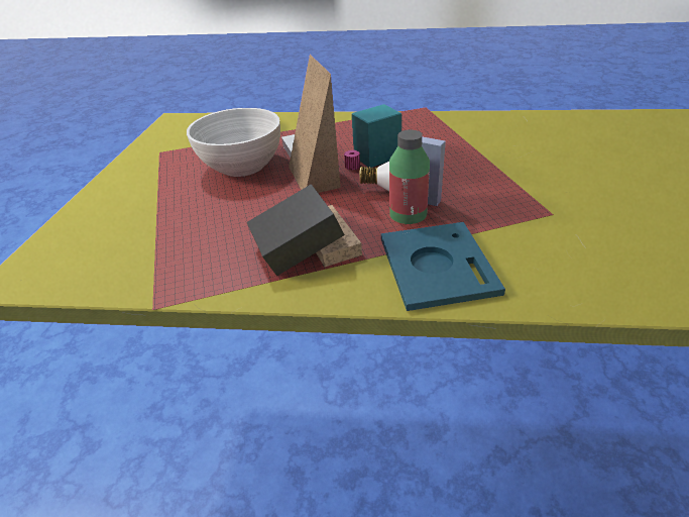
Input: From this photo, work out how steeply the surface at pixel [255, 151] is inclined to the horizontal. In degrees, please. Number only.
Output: 78
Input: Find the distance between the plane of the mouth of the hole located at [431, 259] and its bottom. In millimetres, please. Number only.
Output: 9
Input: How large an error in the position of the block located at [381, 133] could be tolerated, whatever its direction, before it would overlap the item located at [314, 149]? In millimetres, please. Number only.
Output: 53
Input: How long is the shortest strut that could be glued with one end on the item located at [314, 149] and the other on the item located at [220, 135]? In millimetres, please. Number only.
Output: 22
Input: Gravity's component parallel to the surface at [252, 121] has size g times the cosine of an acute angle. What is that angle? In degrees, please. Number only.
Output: 13
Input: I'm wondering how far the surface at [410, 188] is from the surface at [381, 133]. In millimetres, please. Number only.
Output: 177
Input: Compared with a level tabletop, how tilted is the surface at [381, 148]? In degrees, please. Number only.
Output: 90
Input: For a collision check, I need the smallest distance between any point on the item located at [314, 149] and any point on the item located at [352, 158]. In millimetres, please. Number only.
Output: 28
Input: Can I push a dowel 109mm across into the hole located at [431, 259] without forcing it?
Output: Nope
